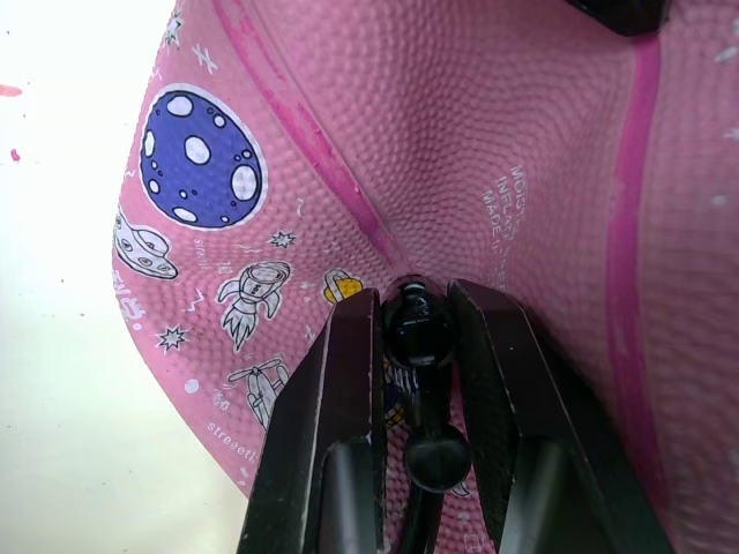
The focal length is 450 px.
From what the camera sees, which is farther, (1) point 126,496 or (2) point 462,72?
(1) point 126,496

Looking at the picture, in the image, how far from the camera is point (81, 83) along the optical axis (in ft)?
0.440

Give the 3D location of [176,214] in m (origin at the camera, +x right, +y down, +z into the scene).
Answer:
(-0.038, -0.012, 0.089)

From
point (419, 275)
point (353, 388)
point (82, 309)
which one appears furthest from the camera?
point (82, 309)

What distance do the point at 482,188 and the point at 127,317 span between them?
89 millimetres

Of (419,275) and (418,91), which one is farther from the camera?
(419,275)

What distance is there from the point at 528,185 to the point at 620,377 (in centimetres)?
3.8

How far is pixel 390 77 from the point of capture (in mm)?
72

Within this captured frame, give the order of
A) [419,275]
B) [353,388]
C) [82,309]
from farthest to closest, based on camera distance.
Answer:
[82,309]
[419,275]
[353,388]

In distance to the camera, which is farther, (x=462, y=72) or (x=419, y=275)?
(x=419, y=275)

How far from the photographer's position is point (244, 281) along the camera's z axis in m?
0.101

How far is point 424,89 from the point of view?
3.04 inches

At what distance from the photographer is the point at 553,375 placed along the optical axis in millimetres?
66

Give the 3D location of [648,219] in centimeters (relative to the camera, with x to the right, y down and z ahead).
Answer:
(3.7, -0.8, 6.0)

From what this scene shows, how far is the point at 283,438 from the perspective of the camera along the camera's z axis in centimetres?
6.2

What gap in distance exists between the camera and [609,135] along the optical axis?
0.066 metres

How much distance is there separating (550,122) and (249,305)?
7.2 centimetres

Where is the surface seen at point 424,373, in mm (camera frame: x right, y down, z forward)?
(11, 20, 93)

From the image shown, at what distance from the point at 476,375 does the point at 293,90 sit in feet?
0.189

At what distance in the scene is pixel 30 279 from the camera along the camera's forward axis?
128 millimetres

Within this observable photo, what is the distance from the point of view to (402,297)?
9.2cm

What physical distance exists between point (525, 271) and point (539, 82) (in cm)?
3.3

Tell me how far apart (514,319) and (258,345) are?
0.059 m
